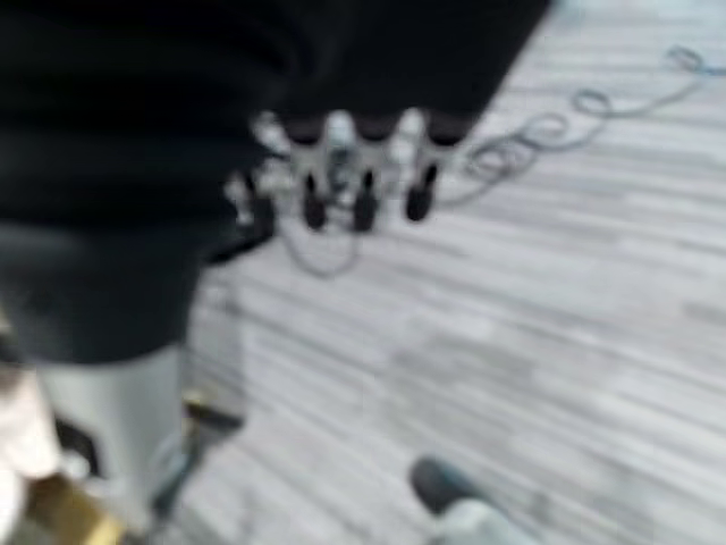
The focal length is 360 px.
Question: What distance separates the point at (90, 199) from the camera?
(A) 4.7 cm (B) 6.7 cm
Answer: (B) 6.7 cm

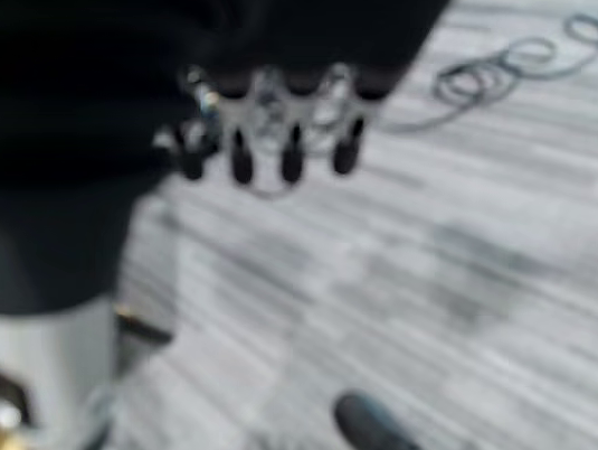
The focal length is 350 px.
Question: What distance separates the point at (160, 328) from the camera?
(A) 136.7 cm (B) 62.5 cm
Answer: (B) 62.5 cm

